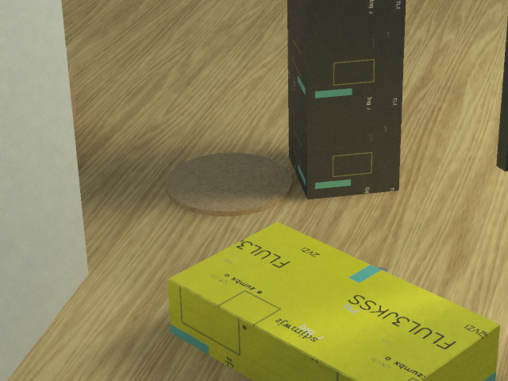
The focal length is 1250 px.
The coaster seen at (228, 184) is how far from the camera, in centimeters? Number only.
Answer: 89.8
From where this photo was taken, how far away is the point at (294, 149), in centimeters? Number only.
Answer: 91.2
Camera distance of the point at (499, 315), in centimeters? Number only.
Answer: 74.9
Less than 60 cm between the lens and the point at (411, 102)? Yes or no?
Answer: No.
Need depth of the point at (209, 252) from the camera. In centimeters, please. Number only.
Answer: 82.1
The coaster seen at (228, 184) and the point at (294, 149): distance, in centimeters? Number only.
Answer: 5.6
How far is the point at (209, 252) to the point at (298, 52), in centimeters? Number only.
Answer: 15.4
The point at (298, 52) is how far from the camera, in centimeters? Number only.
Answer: 85.9
